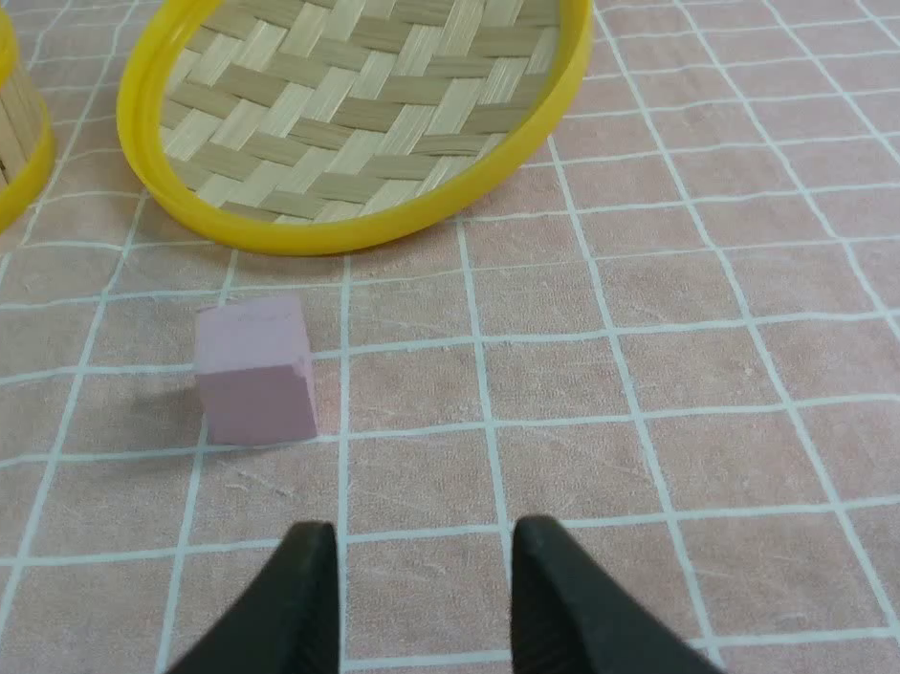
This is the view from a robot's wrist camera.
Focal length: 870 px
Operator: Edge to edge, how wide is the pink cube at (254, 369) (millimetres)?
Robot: roughly 36 millimetres
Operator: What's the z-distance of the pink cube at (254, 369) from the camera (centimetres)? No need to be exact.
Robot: roughly 27 centimetres
